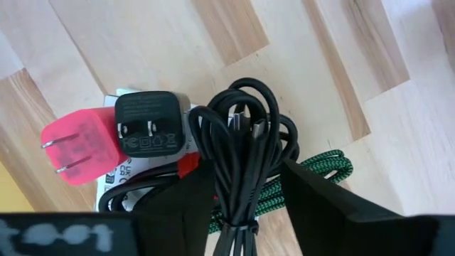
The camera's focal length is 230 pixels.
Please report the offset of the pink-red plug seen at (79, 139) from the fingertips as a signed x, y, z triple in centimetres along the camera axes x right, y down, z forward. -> (-8.2, -1.4, 0.1)
